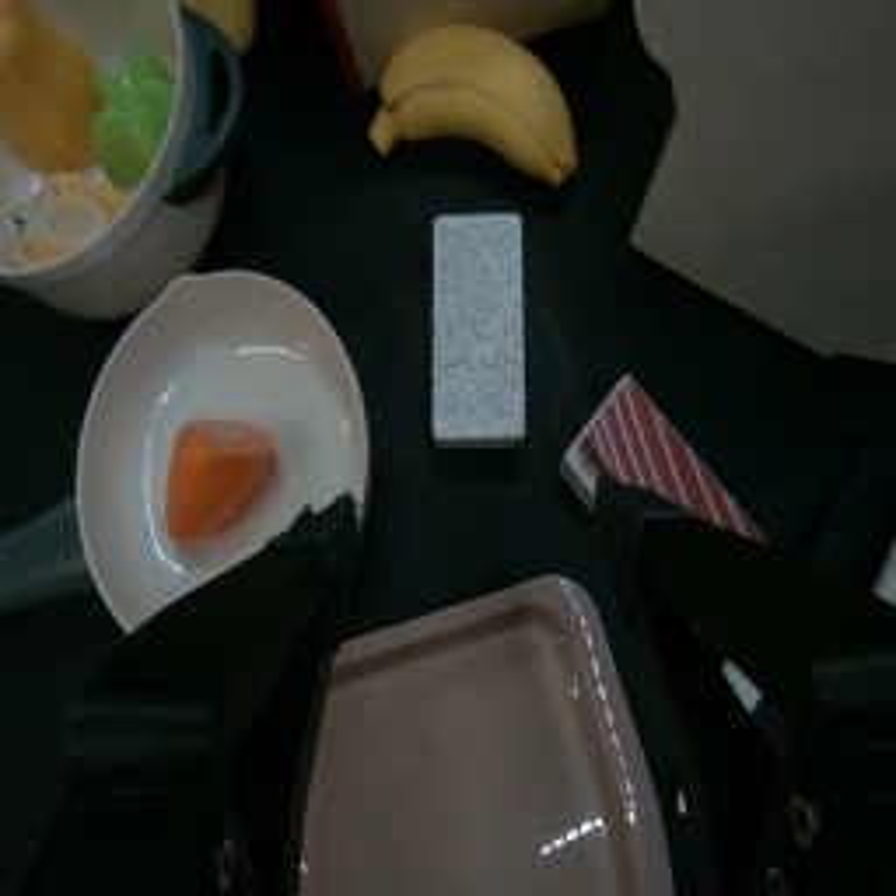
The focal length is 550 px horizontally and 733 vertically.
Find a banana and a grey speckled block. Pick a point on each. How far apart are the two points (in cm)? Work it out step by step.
Banana: at (477, 96), depth: about 20.0 cm
Grey speckled block: at (477, 327), depth: about 19.7 cm
Gap across the image: about 6.4 cm
Depth gap = 20.0 - 19.7 = 0.3 cm
Total distance = sqrt(gap across the image^2 + depth gap^2) = sqrt(6.4^2 + 0.3^2) = 6.4 cm
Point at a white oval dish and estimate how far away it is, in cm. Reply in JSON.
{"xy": [302, 355], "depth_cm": 20.5}
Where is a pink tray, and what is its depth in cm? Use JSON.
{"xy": [488, 754], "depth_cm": 18.6}
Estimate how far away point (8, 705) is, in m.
0.194
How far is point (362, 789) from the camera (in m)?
0.185
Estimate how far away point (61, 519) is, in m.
0.202
